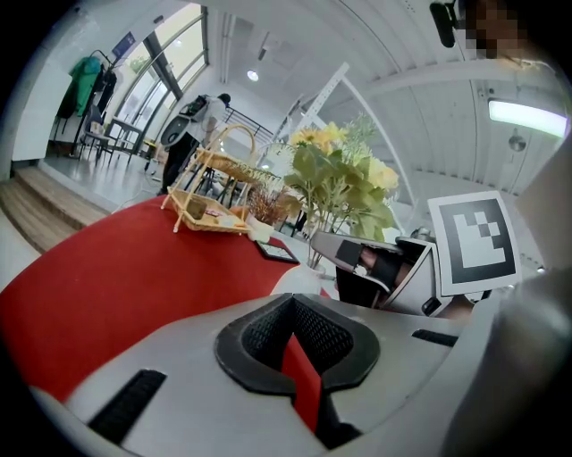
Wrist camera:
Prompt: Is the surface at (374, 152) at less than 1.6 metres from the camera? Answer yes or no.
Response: Yes

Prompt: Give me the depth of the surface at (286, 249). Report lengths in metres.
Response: 0.605 metres.

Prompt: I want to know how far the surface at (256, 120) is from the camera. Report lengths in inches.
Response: It's about 162.1 inches away.

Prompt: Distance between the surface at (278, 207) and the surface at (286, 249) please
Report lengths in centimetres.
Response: That's roughly 21.9 centimetres.

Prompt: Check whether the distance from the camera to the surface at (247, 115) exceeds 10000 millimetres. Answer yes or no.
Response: No

